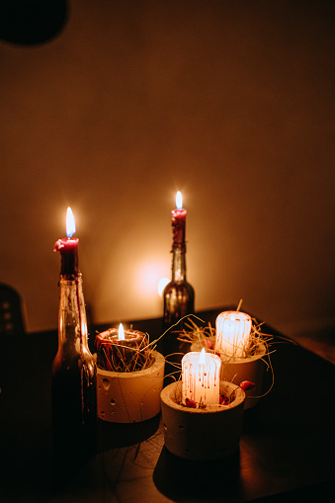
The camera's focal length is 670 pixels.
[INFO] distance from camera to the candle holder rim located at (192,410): 85 cm
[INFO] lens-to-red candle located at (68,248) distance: 82 cm
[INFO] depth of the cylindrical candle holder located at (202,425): 84 cm
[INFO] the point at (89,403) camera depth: 86 cm
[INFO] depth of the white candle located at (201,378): 88 cm
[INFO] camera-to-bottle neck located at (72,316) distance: 85 cm
